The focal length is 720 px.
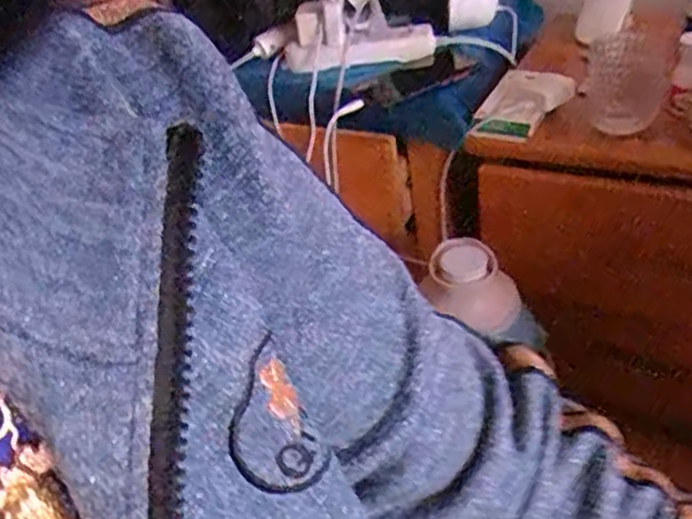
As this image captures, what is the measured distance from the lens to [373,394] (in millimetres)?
253

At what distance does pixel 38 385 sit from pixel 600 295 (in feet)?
2.467

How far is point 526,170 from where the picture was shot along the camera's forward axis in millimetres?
802

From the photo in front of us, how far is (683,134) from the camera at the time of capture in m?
0.783

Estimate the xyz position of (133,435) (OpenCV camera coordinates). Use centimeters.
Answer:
(-4.9, 4.0, 16.4)

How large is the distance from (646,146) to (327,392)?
0.639 meters

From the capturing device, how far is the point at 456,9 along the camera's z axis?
94.8 cm

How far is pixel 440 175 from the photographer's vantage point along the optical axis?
0.889 metres

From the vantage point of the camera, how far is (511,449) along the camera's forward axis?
0.903 ft

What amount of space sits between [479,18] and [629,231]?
361 millimetres

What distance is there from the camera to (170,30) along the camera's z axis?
0.228 metres

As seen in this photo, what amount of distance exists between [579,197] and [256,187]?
64.1 cm

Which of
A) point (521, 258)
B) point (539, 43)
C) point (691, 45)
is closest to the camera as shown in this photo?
point (691, 45)

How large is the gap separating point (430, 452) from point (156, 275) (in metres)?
0.140

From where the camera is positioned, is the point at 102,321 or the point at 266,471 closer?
the point at 102,321

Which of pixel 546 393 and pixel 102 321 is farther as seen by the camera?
pixel 546 393

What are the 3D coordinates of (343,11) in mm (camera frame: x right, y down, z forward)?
(-3, -327, 944)

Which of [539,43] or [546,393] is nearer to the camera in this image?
[546,393]

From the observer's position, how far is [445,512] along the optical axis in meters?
0.267

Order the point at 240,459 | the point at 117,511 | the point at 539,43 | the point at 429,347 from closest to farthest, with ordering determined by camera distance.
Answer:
1. the point at 117,511
2. the point at 240,459
3. the point at 429,347
4. the point at 539,43

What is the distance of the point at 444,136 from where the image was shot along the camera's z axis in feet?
2.845

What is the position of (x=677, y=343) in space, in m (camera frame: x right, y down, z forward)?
(0.366, 0.093, 0.791)

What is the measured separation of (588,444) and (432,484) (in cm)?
7.5
